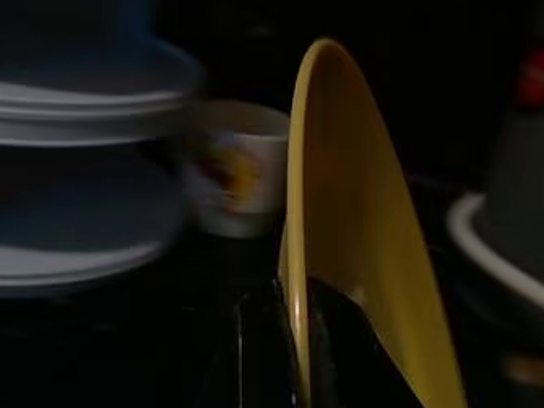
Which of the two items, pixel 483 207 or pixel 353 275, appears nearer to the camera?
pixel 353 275

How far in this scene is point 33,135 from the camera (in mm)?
325

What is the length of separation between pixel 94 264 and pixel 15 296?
0.153 ft

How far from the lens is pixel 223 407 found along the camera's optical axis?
0.246ft

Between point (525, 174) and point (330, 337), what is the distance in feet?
1.144

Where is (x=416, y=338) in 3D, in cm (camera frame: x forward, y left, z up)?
(22.6, -4.9, -4.5)

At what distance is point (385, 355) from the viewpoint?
8.3 cm

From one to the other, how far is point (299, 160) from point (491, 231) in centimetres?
33.8

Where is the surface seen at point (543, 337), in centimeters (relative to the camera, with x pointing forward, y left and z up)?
(41.2, -16.5, -8.1)

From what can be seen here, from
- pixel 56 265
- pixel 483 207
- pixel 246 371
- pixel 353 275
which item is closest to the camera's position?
pixel 246 371

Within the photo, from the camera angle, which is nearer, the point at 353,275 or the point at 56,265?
the point at 353,275

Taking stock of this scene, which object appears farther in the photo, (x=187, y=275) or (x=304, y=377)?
(x=187, y=275)

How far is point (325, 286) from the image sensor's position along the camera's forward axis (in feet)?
0.303

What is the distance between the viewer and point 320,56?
6.32 inches

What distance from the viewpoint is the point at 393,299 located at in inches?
8.89

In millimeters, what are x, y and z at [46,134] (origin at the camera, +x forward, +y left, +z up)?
(328, 114, 36)

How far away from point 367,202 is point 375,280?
1.07 inches

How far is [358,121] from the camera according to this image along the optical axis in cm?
20.0

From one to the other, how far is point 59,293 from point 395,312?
0.711 ft

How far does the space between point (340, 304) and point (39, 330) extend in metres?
0.285

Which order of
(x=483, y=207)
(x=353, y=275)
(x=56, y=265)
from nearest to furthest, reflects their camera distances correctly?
(x=353, y=275), (x=56, y=265), (x=483, y=207)

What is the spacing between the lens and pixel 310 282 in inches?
3.67

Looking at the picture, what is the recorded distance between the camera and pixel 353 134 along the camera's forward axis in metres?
0.202
